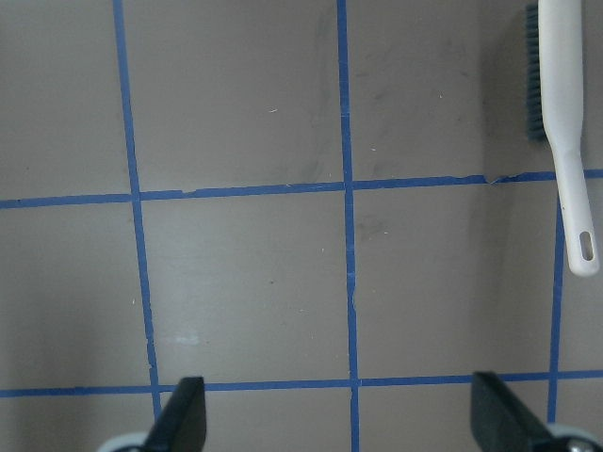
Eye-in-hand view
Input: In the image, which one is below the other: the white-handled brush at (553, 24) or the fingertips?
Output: The fingertips.
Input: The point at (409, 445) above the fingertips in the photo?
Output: No.
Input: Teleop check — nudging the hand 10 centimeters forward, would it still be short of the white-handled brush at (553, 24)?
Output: Yes.
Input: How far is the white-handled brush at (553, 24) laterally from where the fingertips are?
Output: Right by 22.0 centimeters.
